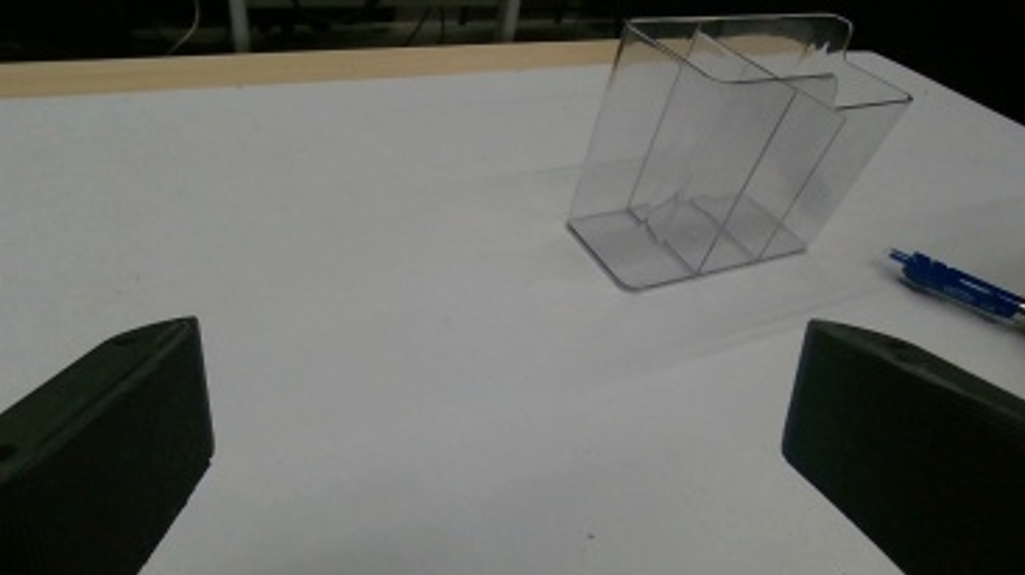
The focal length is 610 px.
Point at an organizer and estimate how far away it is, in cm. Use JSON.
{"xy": [744, 127], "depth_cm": 23.3}
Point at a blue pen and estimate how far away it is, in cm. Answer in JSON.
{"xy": [937, 277], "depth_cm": 31.3}
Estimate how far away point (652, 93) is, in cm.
24.2
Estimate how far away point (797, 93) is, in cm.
23.2
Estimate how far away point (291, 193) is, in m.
0.309
